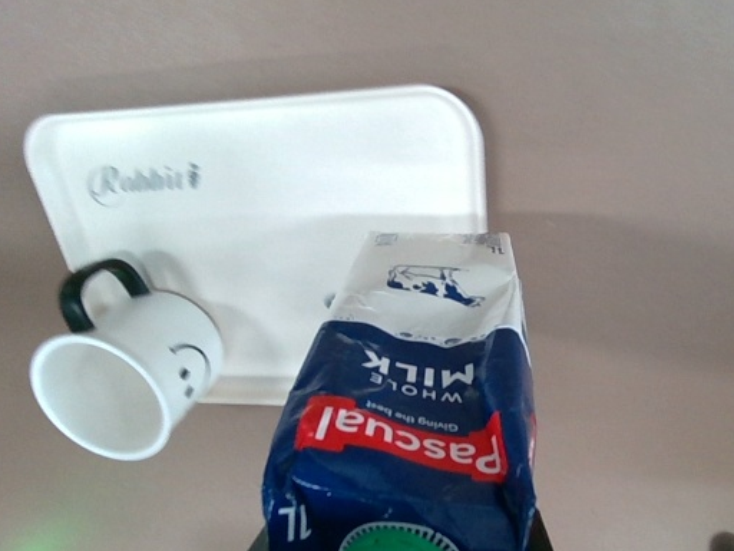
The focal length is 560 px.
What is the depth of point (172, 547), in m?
0.56
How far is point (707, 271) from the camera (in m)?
0.35
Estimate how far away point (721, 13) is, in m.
0.28
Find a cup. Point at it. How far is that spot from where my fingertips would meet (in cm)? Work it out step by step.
Where the fingertips would meet: pixel (405, 531), depth ≈ 16.4 cm
Cup: pixel (118, 380), depth ≈ 37.7 cm
Forward = object depth - fingertip depth = 37.7 - 16.4 = 21.3 cm
Right of the fingertips ≈ -21.1 cm
Down from the fingertips ≈ -2.4 cm
Total distance = sqrt(forward^2 + right^2 + down^2) = sqrt(21.3^2 + (-21.1)^2 + (-2.4)^2) = 30.1 cm
